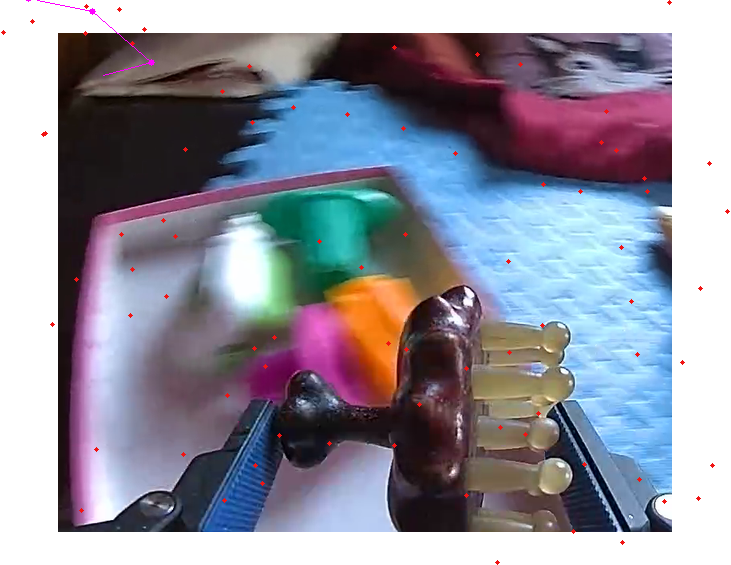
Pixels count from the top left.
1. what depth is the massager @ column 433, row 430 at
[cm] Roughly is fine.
8 centimetres.
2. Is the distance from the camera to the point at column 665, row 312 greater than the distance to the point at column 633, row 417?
Yes.
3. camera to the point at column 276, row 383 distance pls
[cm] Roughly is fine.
19 centimetres.
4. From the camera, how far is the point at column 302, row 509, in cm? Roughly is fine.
18 centimetres.
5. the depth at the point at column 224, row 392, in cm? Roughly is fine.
22 centimetres.
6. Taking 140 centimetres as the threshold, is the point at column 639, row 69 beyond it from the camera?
No.
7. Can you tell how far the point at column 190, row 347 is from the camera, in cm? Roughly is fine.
20 centimetres.
